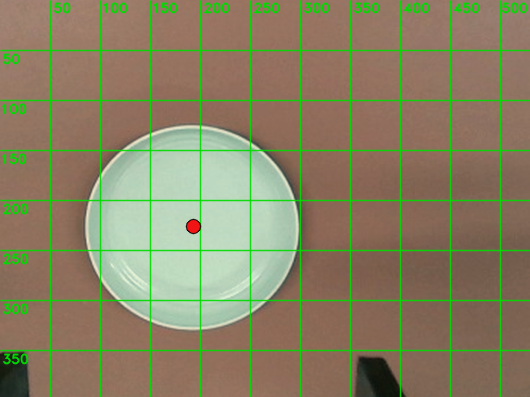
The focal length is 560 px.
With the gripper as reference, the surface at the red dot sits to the left.
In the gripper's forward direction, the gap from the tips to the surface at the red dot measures 14.7 inches.
